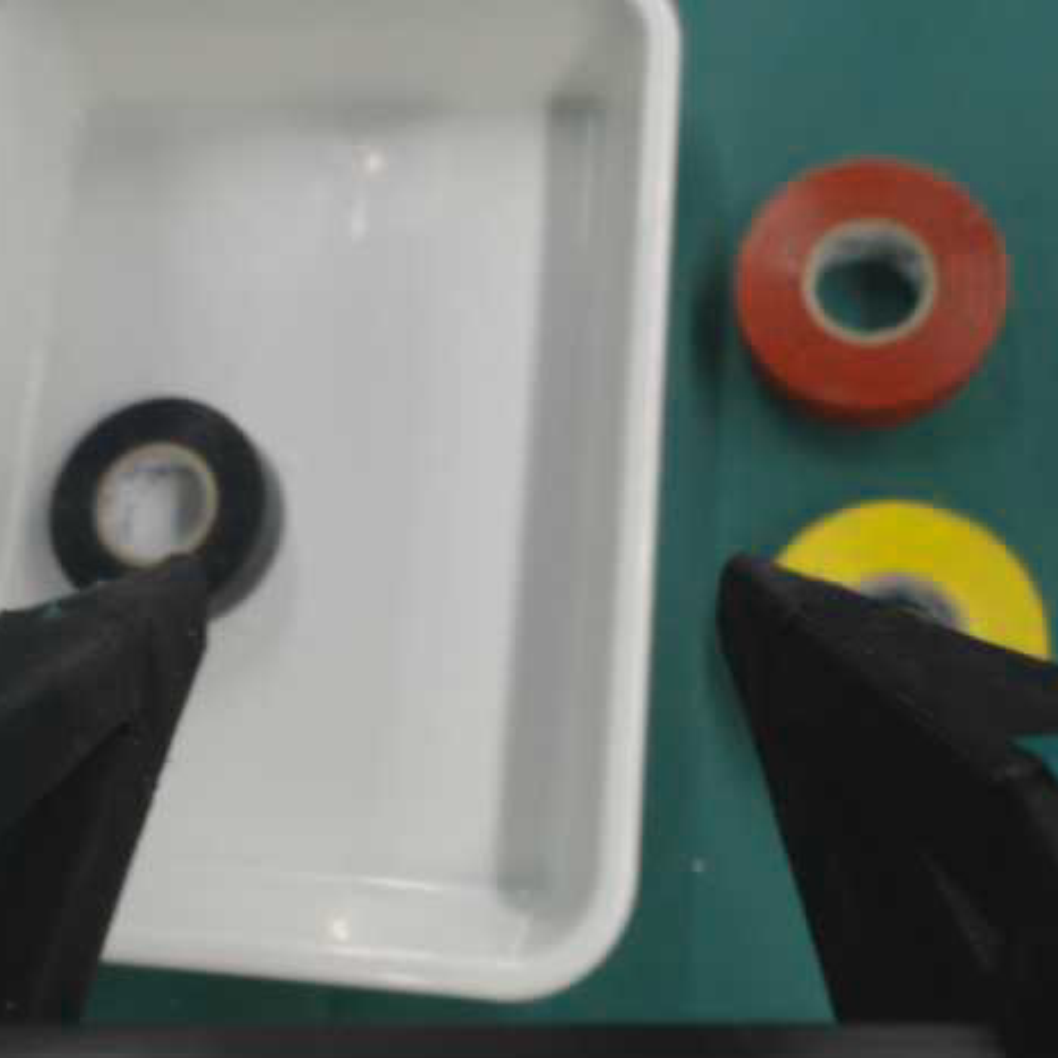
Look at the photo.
The width across the red tape roll located at 886,210 works out to 0.073 metres.
In camera coordinates, the red tape roll located at 886,210 has a depth of 0.408 metres.
Looking through the camera, the black tape roll located at 155,437 is about 0.424 metres away.
